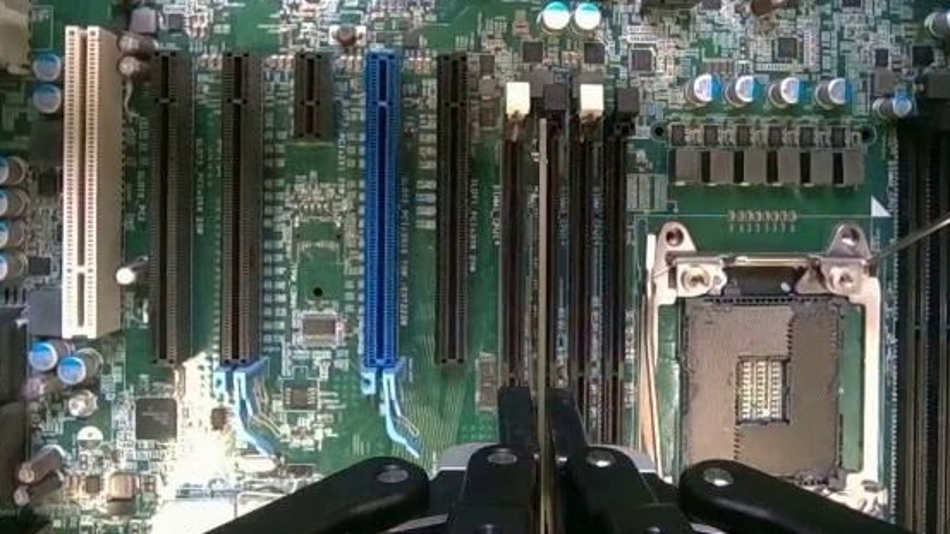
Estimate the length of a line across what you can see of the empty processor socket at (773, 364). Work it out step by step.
Real size ≈ 6.5 cm
Endpoints: (676, 363), (879, 366)
Size in pixels = √((879 - 676)² + (366 - 363)²) = 203 px
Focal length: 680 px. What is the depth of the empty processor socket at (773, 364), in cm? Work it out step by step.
Distance = focal length · real size / size in pixels = 680 · 6.5 / 203 = 21.8 cm
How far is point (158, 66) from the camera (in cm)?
18.9
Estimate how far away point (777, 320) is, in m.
0.207
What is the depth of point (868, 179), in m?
0.210
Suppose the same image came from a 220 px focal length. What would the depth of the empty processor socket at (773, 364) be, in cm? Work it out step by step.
Distance = focal length · real size / size in pixels = 220 · 6.5 / 203 = 7.0 cm
